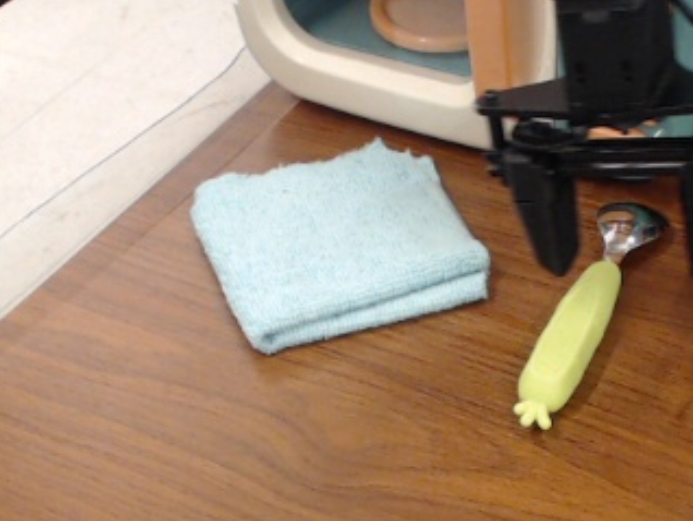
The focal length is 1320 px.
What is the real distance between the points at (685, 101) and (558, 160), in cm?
5.3
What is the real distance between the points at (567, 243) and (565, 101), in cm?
5.9
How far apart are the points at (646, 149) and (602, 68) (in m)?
0.035
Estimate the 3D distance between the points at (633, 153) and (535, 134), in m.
0.036
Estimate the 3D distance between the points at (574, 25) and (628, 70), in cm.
2.3
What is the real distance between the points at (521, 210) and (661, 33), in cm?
7.8
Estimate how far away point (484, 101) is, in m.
0.472
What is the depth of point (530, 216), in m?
0.483
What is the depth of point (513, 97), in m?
0.471
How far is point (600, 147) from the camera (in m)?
0.469
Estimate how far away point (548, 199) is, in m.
0.476
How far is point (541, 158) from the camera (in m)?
0.470
